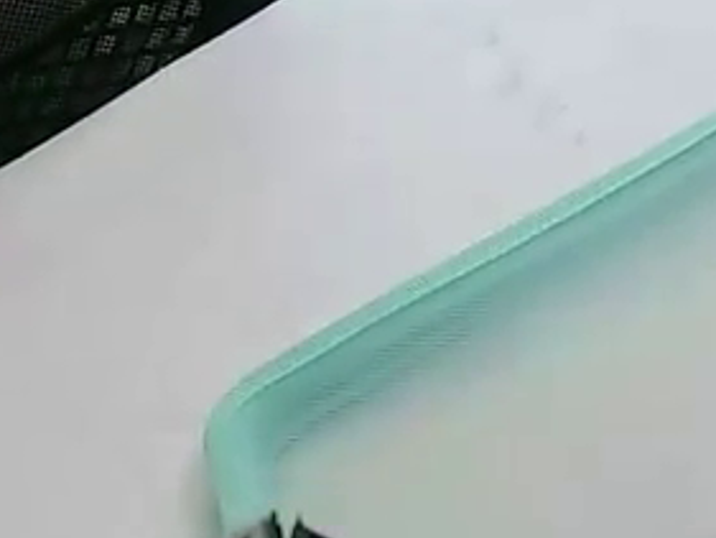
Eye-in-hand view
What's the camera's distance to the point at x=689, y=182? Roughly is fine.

approximately 12 inches

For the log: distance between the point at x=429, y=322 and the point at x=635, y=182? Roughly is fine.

approximately 3 inches

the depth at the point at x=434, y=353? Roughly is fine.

approximately 11 inches

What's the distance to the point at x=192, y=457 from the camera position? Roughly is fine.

approximately 12 inches

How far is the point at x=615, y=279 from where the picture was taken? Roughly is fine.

approximately 11 inches

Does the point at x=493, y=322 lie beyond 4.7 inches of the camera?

yes

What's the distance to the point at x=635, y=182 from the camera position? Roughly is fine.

approximately 12 inches

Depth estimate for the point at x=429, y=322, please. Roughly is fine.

approximately 12 inches

